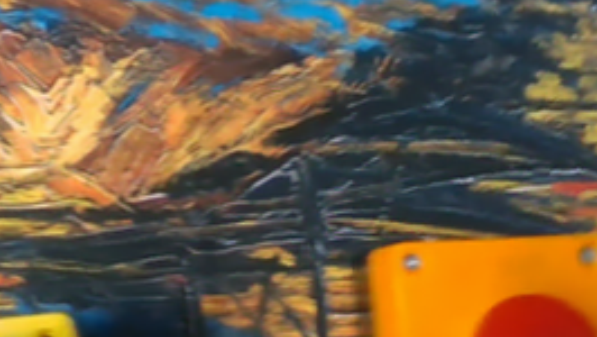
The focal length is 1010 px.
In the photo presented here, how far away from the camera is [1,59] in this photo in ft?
1.278

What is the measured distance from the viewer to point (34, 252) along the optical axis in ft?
1.250

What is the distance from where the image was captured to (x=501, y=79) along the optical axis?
1.392 ft

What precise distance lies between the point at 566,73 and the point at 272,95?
0.388 feet

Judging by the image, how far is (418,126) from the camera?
1.363 ft

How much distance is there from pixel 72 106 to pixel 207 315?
3.84 inches

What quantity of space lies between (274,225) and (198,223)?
3.0 cm

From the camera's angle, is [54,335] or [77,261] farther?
[77,261]

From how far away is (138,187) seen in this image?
0.392 meters

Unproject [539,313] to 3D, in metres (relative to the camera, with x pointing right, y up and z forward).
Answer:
(0.072, -0.044, 0.323)

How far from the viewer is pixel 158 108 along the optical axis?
1.306 ft

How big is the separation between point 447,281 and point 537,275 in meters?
0.029

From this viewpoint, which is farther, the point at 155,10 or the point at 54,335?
the point at 155,10

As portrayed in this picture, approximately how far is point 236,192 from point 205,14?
7.3 centimetres

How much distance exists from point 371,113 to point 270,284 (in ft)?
0.260

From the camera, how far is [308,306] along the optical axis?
397 mm

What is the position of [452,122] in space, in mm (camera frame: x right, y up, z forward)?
(60, 18, 418)

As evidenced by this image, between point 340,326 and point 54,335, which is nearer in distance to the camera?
point 54,335

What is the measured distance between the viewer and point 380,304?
0.358 m

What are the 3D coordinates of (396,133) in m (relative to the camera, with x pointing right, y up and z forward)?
(0.038, 0.014, 0.413)

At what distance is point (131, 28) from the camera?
15.79 inches
